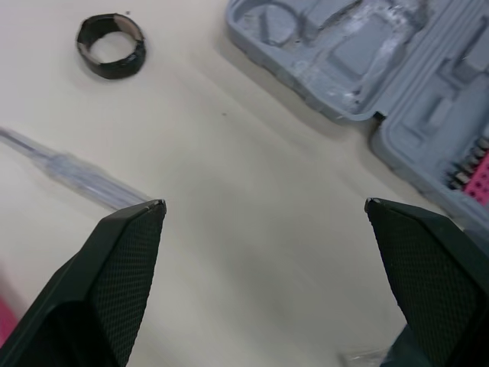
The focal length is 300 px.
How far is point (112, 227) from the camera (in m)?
0.073
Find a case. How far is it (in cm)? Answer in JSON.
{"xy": [405, 63], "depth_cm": 20.8}
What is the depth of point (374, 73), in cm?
21.1
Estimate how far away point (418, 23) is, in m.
0.222
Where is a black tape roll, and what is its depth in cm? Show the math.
Pixel: (97, 26)
Endpoints: (107, 14), (115, 79)
Span in pixels = √((115 - 107)² + (79 - 14)²) = 65 px
True span ≈ 4.3 cm
Distance from the camera = focal length · true span / span in pixels = 300 · 4.3 / 65 = 19.8 cm
